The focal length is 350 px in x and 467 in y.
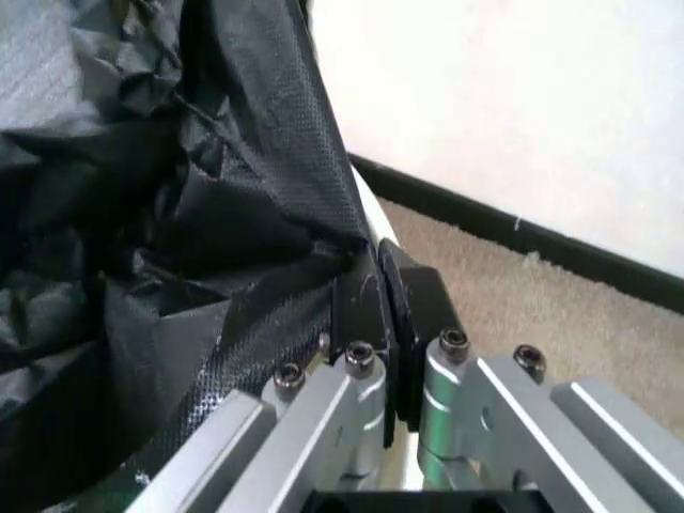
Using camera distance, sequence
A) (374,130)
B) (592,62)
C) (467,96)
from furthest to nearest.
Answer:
(374,130)
(467,96)
(592,62)

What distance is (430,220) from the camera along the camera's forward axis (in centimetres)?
61.0

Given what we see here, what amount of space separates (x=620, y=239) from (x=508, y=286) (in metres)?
0.159

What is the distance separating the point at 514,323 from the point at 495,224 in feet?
0.406

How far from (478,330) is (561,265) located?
0.181m

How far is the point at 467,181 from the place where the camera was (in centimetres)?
53.8

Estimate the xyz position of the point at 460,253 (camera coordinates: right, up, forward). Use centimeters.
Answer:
(20.7, 0.7, 58.2)

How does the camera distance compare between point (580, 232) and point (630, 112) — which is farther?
point (580, 232)

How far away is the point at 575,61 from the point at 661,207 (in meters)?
0.206

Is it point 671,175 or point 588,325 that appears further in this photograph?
point 588,325

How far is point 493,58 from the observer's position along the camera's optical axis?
417mm

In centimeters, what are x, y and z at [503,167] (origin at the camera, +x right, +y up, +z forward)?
(24.2, 10.0, 50.0)

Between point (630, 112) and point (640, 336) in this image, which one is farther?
point (640, 336)

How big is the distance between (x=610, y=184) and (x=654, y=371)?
0.223 metres

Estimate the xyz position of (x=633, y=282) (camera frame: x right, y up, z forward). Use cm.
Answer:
(46.5, -2.7, 53.6)

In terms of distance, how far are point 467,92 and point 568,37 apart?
11.5 centimetres

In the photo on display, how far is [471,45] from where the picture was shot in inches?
16.41

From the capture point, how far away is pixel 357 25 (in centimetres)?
45.6

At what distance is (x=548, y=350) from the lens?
0.507m

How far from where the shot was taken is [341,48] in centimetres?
48.5

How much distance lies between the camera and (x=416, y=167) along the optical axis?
562mm

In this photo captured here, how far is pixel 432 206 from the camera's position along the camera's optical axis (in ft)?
1.962

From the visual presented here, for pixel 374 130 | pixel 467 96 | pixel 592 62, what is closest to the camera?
pixel 592 62
